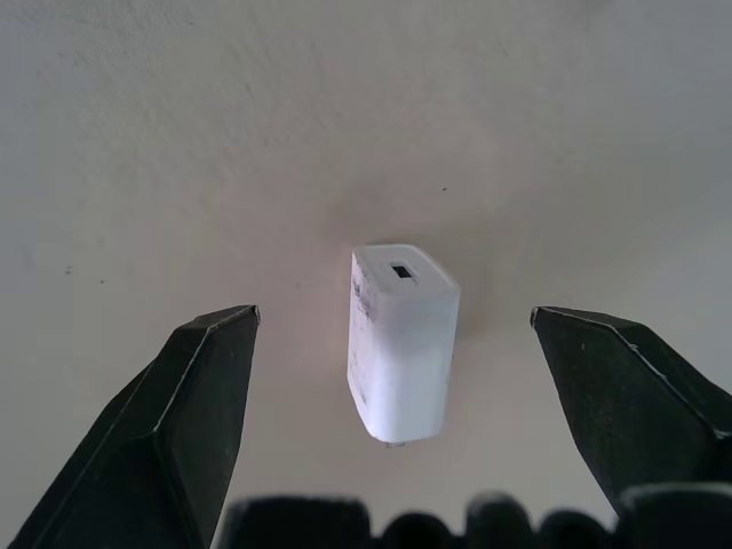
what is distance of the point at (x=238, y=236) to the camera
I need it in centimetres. 12.7
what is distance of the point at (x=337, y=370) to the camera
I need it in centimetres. 14.7
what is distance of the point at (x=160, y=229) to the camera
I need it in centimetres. 12.2
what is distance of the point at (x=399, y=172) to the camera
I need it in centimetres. 13.3
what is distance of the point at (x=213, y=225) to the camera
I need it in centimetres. 12.5
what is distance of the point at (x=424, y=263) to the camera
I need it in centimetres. 11.7
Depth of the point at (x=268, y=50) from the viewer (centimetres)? 11.1
